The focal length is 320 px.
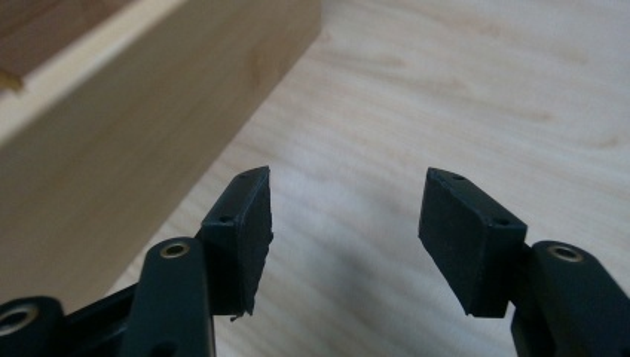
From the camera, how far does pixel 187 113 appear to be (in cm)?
13.0

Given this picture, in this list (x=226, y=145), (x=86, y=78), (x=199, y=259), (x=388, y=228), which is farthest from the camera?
(x=226, y=145)

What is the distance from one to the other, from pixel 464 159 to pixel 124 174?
149mm

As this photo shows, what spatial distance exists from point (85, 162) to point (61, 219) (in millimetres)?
19

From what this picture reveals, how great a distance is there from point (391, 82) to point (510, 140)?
7.0 cm

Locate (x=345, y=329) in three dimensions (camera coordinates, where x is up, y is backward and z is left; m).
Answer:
(-0.057, -0.121, -0.012)

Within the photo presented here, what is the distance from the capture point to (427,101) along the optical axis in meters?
0.179

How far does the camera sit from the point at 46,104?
0.270ft

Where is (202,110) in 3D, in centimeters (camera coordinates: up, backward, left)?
(2.9, -13.8, 4.8)

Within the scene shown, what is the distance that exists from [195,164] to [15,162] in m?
0.069

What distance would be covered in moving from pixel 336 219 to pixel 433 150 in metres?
0.062

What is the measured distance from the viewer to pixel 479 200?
78 mm

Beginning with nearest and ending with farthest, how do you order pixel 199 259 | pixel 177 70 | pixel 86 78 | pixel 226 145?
pixel 199 259
pixel 86 78
pixel 177 70
pixel 226 145

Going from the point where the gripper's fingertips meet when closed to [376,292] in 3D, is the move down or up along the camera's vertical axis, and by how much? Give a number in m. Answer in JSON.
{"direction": "down", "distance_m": 0.039}

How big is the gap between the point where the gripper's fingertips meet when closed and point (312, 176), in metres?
0.044

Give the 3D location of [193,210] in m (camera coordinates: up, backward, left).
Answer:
(-0.015, -0.146, 0.055)

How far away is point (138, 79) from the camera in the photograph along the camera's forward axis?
10.3cm

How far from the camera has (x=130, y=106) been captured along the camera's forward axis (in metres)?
0.104

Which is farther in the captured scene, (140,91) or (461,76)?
(461,76)

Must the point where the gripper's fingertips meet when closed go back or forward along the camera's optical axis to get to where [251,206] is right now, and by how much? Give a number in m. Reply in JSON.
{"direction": "back", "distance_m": 0.033}

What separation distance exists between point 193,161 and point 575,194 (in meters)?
0.177

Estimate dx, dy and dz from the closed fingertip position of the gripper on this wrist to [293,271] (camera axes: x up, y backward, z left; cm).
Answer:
(-3.2, -2.0, 1.7)

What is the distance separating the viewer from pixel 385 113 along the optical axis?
6.87 inches

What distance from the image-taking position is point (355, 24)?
21.4cm

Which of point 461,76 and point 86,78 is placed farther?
point 461,76

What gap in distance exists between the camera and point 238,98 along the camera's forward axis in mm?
157

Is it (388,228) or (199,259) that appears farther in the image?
(388,228)
